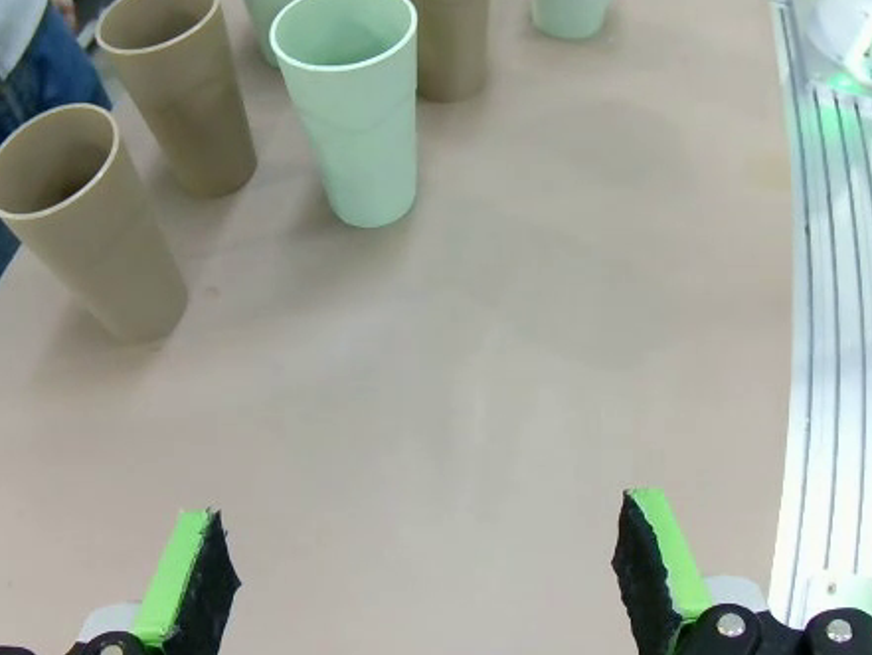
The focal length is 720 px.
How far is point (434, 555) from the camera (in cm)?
39.6
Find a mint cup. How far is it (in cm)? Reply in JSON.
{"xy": [345, 42], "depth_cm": 46.1}
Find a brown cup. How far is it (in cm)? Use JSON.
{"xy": [204, 147], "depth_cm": 51.2}
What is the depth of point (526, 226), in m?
0.51
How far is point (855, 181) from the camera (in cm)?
66.4
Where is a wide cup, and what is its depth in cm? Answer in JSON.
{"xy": [56, 157], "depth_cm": 42.2}
